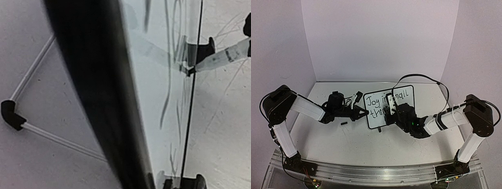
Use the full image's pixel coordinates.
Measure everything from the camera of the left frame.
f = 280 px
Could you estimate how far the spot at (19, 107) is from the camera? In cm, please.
I'd estimate 21.9 centimeters.
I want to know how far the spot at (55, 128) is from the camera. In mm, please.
Roughly 220 millimeters.
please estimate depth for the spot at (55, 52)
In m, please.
It's about 0.260 meters away.
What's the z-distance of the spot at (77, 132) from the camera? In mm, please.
Looks like 225 millimeters.
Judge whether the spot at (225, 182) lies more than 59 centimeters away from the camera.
Nope
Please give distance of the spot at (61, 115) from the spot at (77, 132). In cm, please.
Roughly 1.9 centimeters.
